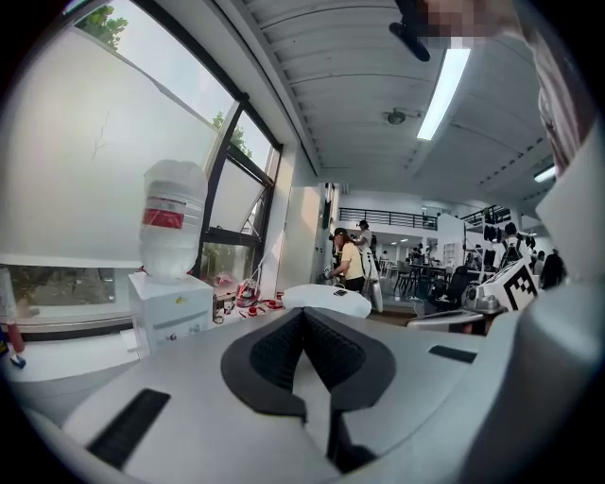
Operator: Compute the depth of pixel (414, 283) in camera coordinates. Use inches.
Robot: 115.9in
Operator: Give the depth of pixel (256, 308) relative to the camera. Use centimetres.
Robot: 109.9cm
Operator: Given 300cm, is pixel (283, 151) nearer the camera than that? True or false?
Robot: True
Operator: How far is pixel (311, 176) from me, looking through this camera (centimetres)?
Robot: 269.0cm
